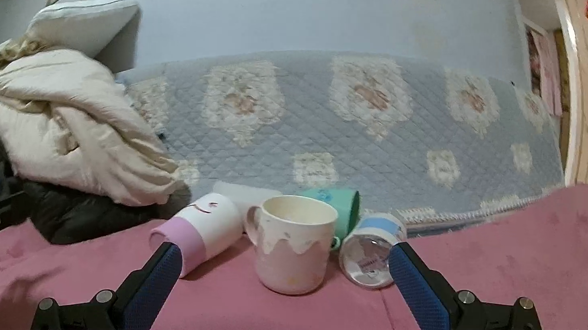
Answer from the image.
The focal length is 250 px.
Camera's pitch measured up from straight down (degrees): 78
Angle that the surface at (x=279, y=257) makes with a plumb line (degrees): 1
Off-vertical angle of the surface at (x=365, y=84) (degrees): 14
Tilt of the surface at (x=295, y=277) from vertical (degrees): 1
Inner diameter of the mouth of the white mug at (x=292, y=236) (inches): 2.9
